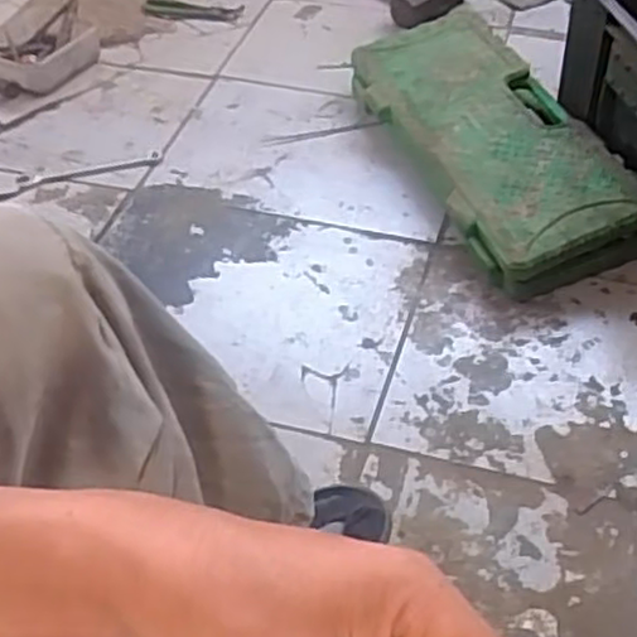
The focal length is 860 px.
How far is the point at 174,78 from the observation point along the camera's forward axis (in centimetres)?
134.7

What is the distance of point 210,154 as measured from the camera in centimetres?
119.3

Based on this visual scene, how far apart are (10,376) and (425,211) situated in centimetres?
78.1

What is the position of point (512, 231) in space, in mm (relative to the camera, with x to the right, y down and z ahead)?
(221, -98, 955)

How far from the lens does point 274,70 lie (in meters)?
1.33

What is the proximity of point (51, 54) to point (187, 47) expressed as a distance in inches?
8.08

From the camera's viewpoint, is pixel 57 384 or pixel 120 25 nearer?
pixel 57 384

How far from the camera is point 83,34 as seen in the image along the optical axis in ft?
4.41

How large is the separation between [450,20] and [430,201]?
0.34 metres

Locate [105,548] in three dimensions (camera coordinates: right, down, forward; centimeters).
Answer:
(-5.7, 6.2, 23.8)

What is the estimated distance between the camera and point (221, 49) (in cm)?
138.8

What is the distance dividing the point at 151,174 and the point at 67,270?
2.732 feet

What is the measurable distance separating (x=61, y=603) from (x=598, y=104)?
971mm

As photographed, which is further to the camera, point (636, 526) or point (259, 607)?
point (636, 526)

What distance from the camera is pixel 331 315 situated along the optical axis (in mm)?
978

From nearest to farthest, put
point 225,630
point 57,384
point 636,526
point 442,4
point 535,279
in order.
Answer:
point 225,630
point 57,384
point 636,526
point 535,279
point 442,4

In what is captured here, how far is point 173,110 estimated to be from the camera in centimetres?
127.8

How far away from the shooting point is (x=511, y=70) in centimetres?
113.8

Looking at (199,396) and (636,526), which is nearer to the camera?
(199,396)

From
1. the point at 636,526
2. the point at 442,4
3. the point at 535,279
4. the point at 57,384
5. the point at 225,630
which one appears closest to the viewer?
the point at 225,630

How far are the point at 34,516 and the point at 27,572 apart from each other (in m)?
0.01

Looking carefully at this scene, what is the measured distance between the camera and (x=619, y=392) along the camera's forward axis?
34.14 inches

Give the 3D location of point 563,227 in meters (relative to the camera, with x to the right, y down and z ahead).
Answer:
(0.275, -0.102, 0.940)
